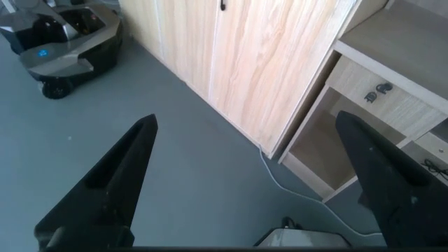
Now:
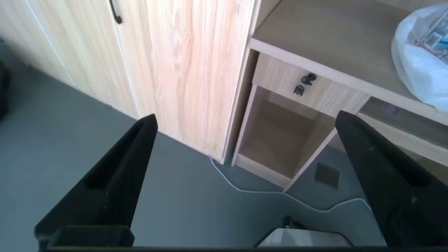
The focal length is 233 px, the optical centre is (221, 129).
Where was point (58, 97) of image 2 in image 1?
[146, 66]
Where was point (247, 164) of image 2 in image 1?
[294, 165]
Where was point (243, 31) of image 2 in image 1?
[332, 33]
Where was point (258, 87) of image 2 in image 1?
[330, 88]
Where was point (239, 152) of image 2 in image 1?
[290, 151]
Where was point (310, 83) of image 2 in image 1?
[384, 92]
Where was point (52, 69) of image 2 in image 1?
[149, 42]
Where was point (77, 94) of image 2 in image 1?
[161, 67]
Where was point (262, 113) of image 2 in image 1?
[320, 123]
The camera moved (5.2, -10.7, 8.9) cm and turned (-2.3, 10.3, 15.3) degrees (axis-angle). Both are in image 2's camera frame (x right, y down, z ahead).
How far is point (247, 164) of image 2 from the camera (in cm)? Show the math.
Same point in image 1: (294, 165)
Lens distortion: small
Without the rotation = (294, 165) rotated by (2.3, -10.3, -15.3) degrees = (256, 140)
Shift in y = 140 − 164 = -24 px
Pixels from centre = 140 − 129 = 11 px
Depth = (focal length × move down − pixels from centre × move ahead) ÷ shift = (233 × (-10.7) − 11 × 8.9) ÷ (-24) = (-2493.1 − 97.9) ÷ (-24) = -2591 ÷ (-24) = 108.0 cm
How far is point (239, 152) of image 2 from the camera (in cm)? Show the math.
Same point in image 1: (290, 151)
Lens distortion: small
Without the rotation = (290, 151) rotated by (2.3, -10.3, -15.3) degrees = (249, 128)
Shift in y = 128 − 152 = -24 px
Pixels from centre = 128 − 129 = -1 px
Depth = (focal length × move down − pixels from centre × move ahead) ÷ shift = (233 × (-10.7) − (-1) × 8.9) ÷ (-24) = (-2493.1 − (-8.9)) ÷ (-24) = -2484.2 ÷ (-24) = 103.5 cm
